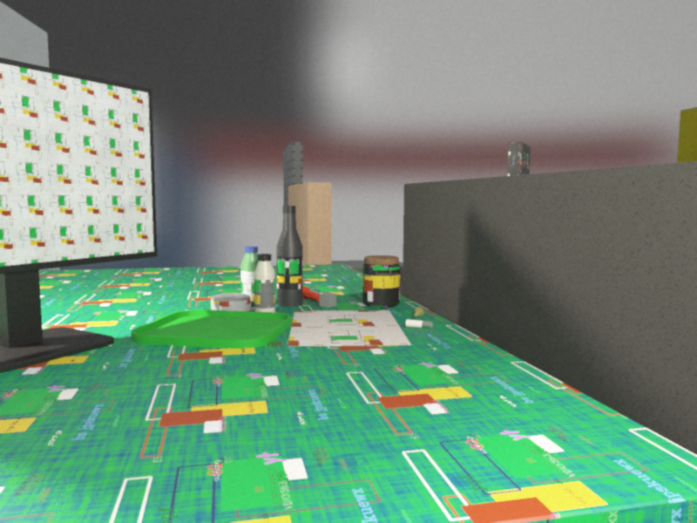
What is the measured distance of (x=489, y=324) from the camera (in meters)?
1.491

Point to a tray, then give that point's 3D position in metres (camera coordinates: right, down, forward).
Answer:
(213, 329), at (-0.253, 0.127, 1.055)

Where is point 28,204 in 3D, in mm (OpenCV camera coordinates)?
(-509, -91, 892)

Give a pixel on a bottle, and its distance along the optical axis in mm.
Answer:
(289, 262), 1278 mm

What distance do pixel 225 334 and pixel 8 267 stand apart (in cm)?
35.9

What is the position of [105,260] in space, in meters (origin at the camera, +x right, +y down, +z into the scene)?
(-0.441, -0.002, 1.020)

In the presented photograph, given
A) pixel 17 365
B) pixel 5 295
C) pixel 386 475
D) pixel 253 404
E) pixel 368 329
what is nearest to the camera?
pixel 386 475

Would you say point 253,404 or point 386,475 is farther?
point 253,404

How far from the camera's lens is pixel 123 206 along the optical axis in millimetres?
1044

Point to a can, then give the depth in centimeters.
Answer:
(231, 302), 118.7 centimeters

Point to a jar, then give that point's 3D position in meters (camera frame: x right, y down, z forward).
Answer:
(381, 281), at (0.074, 0.046, 1.268)

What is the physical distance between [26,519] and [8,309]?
21.55 inches

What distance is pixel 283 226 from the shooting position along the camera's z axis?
50.76 inches

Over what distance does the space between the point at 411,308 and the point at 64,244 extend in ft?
2.364

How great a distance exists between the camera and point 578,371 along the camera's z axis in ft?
3.668

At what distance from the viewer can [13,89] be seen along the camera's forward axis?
2.828 feet

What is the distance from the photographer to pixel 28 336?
915mm

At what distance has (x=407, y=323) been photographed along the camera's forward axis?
1086 mm

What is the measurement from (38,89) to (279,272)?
23.55 inches

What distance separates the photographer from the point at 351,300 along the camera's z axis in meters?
1.376

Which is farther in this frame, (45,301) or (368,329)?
(45,301)
